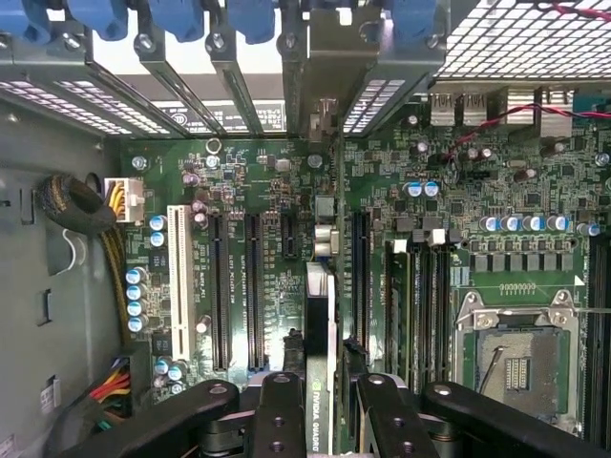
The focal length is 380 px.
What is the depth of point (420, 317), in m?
0.220
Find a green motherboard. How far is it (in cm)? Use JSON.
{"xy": [478, 173], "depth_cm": 20.9}
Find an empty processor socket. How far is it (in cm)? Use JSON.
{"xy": [516, 359], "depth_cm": 22.4}
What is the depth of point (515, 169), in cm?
22.0
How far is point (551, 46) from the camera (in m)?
0.144
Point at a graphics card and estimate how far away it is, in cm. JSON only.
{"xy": [320, 352], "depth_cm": 14.0}
